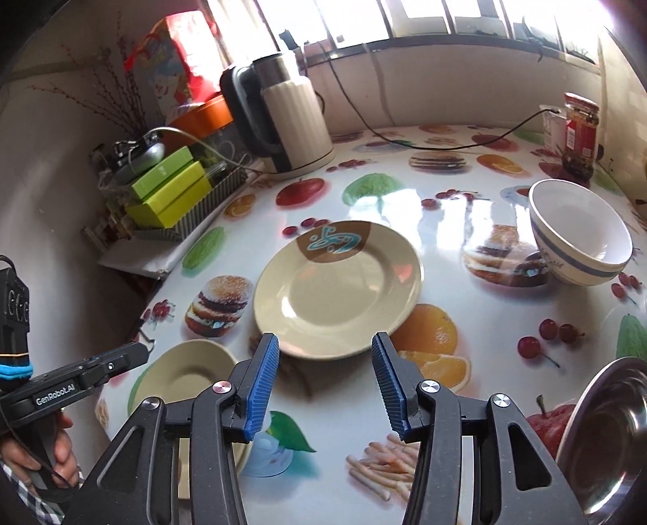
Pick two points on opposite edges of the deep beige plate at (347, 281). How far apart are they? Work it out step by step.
Real size: about 14.0 cm
Edge pixels: (268, 331), (410, 245)
Size in pixels = sqrt((410 - 268)^2 + (331 - 245)^2) = 166 px
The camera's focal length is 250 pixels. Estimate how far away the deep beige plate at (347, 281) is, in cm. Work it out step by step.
Distance from the camera = focal length * real size / size in pixels = 250 * 14.0 / 166 = 21.1 cm
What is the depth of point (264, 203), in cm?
39.5
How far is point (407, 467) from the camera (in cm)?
11.1
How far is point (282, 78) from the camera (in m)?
0.319
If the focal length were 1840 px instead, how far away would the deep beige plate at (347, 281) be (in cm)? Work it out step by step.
Distance from the camera = focal length * real size / size in pixels = 1840 * 14.0 / 166 = 155.2 cm
